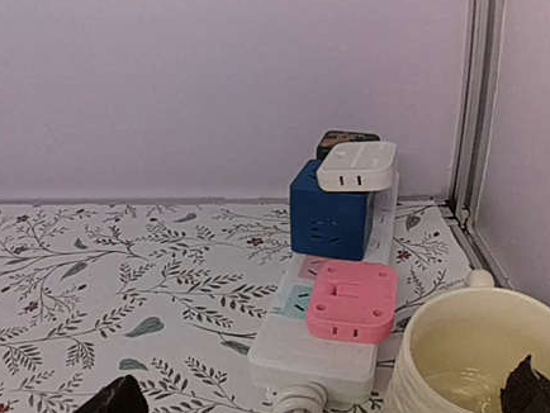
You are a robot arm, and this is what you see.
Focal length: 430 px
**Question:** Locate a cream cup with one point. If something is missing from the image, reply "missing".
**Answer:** (483, 400)

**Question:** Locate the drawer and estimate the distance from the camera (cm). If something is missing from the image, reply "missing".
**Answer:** missing

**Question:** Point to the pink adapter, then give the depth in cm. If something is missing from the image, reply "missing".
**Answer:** (352, 302), 27 centimeters

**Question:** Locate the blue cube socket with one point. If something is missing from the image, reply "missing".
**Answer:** (331, 218)

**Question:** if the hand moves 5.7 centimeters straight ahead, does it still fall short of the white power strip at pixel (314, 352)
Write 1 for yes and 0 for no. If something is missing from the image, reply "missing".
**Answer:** 1

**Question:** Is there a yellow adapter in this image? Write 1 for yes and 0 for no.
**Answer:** 0

